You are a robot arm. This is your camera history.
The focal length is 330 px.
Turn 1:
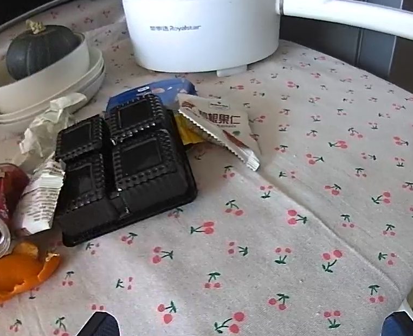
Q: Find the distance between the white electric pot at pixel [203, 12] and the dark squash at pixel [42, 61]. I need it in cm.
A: Roughly 19.9 cm.
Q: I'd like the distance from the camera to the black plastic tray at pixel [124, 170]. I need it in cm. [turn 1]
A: Roughly 23.6 cm.
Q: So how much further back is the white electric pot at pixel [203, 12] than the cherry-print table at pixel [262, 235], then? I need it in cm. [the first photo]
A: Roughly 14.0 cm.
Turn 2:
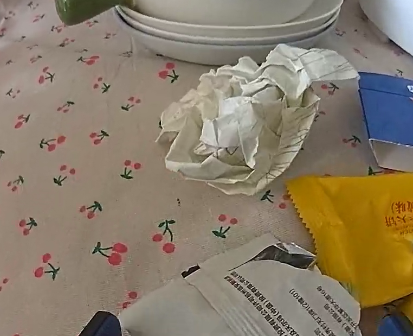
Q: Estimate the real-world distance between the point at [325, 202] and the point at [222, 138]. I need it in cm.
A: Roughly 5.5 cm.
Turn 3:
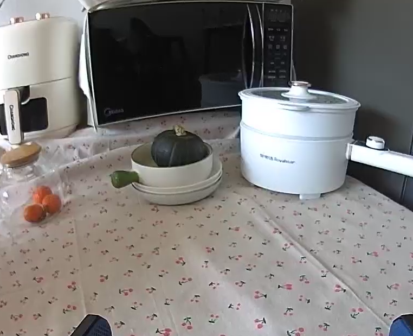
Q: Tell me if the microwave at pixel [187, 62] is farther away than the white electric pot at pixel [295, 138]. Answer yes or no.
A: Yes.
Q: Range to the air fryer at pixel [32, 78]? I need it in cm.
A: Roughly 65.3 cm.
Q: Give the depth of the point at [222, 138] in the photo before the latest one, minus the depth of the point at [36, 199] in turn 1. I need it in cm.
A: -9.2 cm.
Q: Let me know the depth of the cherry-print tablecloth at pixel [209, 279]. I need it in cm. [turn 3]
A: Roughly 40.3 cm.
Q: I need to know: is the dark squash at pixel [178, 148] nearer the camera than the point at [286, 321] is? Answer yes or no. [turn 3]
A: No.
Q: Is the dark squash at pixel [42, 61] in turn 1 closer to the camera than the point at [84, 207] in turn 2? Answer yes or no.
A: No.
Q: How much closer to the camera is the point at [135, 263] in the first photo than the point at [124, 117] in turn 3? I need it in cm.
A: 45.8 cm.
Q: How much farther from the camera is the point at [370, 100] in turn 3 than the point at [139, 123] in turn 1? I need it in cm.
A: 47.5 cm.
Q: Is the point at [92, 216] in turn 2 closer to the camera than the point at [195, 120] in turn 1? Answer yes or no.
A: Yes.
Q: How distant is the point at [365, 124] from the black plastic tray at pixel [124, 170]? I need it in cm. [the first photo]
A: Roughly 24.1 cm.
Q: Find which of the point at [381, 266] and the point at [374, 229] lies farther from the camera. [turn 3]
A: The point at [374, 229].
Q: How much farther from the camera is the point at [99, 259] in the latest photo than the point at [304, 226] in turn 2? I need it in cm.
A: 29.9 cm.
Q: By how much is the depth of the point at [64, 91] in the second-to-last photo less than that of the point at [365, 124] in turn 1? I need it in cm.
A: 9.8 cm.
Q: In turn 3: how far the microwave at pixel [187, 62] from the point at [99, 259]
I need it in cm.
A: Roughly 43.9 cm.
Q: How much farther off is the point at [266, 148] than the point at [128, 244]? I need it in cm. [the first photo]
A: Roughly 6.4 cm.
